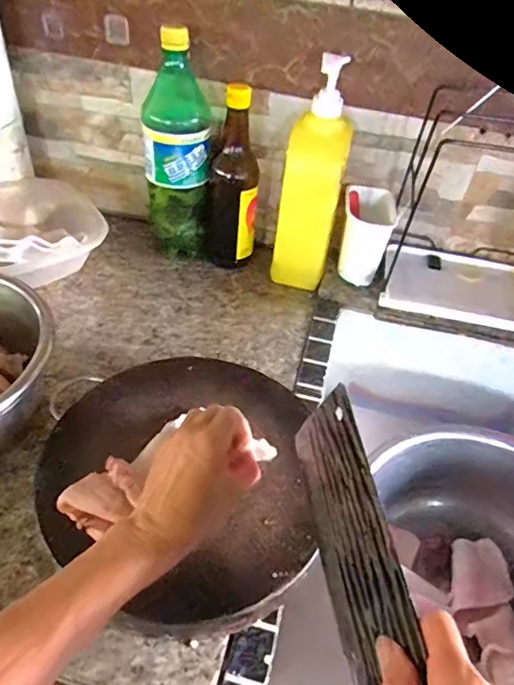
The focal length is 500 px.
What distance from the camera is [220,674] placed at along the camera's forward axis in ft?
1.223

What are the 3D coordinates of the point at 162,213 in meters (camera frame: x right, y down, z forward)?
(-0.128, -0.174, 0.681)

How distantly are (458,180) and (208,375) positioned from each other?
0.400 meters

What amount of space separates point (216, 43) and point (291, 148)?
0.157 metres

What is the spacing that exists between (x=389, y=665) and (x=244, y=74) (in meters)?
0.610

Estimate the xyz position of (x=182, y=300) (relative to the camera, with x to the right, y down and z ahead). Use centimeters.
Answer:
(-9.9, -5.5, 66.4)

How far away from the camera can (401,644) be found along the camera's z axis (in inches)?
11.11

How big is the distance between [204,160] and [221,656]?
0.534 meters

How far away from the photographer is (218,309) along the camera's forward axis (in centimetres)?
65.8

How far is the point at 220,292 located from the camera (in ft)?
2.235

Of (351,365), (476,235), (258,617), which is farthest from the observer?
(351,365)

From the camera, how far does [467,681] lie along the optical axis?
238 millimetres

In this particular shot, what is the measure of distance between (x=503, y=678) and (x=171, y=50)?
0.760 metres

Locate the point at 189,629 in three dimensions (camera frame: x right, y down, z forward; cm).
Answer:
(-5.2, 22.1, 38.7)

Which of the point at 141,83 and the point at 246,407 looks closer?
the point at 246,407

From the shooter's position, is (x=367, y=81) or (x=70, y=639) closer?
(x=70, y=639)

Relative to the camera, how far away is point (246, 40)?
0.588 meters

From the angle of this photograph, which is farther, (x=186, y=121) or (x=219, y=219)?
(x=219, y=219)

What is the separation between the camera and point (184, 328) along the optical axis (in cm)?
62.8

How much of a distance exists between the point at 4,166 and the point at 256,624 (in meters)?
0.650

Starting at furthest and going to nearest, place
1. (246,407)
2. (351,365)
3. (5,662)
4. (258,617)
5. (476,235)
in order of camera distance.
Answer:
(351,365)
(476,235)
(246,407)
(258,617)
(5,662)

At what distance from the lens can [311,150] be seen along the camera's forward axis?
23.07 inches

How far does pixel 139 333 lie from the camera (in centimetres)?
61.7
